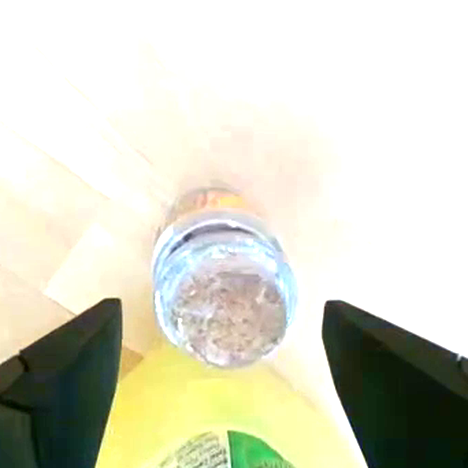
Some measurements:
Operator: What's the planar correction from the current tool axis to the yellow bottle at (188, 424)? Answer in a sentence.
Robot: Before approaching the yellow bottle at (188, 424), the arm must first move 1.0 cm left and 3.4 cm down.
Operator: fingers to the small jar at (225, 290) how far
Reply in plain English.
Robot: Straight-line range from the fingertips to the small jar at (225, 290): 0.7 cm.
